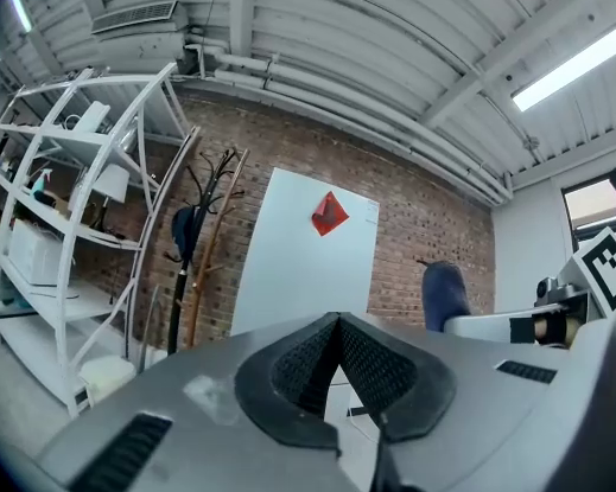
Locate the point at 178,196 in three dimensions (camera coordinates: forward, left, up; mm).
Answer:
(1184, 966, 342)

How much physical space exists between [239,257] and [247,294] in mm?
655

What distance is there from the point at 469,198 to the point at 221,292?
305.1cm

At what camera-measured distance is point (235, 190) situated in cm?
127.5

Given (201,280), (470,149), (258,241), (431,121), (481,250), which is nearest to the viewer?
(258,241)

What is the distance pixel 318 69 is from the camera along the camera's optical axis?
1218 mm

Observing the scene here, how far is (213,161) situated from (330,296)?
4.309 ft

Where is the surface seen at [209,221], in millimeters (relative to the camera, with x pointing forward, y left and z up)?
(1219, 703, 164)

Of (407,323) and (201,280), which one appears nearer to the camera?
(201,280)

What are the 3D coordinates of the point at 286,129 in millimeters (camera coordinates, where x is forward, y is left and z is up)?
(1415, 216, 1023)

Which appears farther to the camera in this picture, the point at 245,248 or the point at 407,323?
the point at 407,323

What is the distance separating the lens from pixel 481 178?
1558 mm

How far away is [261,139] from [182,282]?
121.5 cm

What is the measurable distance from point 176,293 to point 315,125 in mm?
1702

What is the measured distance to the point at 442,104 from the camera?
1051 mm

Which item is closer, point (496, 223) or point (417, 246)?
point (417, 246)

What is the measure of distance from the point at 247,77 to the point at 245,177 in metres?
0.865

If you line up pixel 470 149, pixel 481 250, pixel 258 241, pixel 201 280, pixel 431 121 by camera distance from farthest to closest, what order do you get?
pixel 481 250
pixel 470 149
pixel 431 121
pixel 201 280
pixel 258 241

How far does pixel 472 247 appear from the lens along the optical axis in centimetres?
175.0

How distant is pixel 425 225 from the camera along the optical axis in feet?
5.246

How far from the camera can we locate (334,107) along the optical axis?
1.248 meters

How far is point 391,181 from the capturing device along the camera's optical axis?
157.5cm

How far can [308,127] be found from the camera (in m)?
1.462
